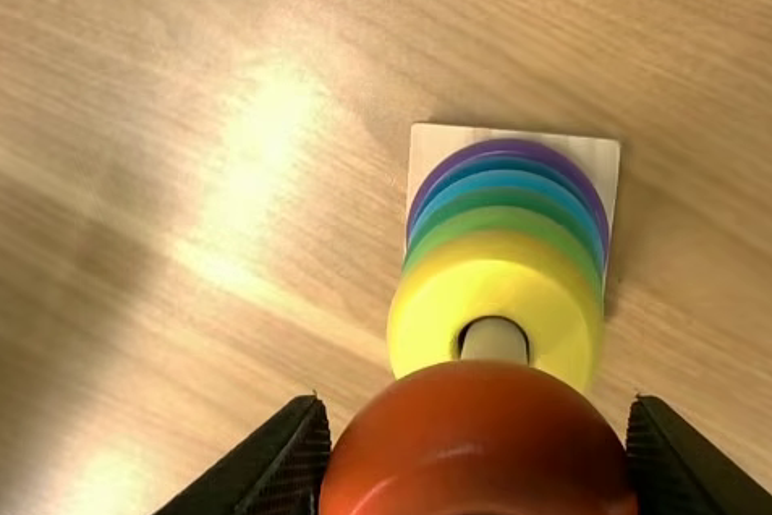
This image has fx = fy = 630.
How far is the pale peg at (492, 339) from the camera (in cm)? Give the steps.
Physical span ≈ 1.5 cm
Edges: (462, 336), (528, 343)
Apparent span = √((528 − 462)² + (343 − 336)²) = 66 px
Distance from the camera = focal length × physical span / apparent span = 630 × 1.5 / 66 = 14.3 cm
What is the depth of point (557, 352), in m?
0.150
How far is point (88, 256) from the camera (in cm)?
29.1
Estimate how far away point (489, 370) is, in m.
0.084
